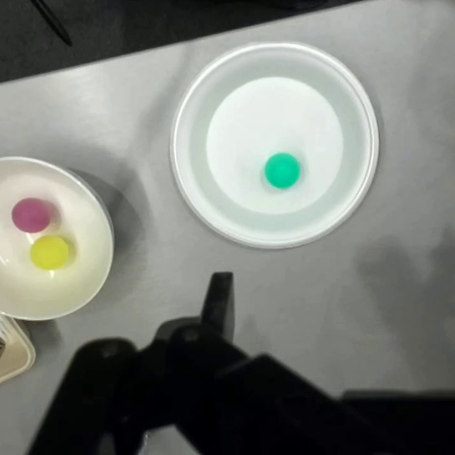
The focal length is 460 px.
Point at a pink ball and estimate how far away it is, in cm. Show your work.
Pixel: (31, 214)
Edge pixels: (34, 198), (34, 233)
Size in pixels = 233 - 198 = 35 px
Real size ≈ 3.9 cm
Distance = focal length · real size / size in pixels = 460 · 3.9 / 35 = 51.3 cm
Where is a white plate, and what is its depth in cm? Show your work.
Pixel: (194, 203)
Edge pixels: (170, 145), (379, 145)
Size in pixels = 379 - 170 = 209 px
Real size ≈ 22.5 cm
Distance = focal length · real size / size in pixels = 460 · 22.5 / 209 = 49.5 cm
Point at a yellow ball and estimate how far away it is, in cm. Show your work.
Pixel: (50, 253)
Edge pixels: (51, 235), (51, 270)
Size in pixels = 270 - 235 = 35 px
Real size ≈ 4.0 cm
Distance = focal length · real size / size in pixels = 460 · 4.0 / 35 = 52.6 cm
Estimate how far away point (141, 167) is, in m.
0.529
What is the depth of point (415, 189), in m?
0.539
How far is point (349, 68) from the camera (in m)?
0.501
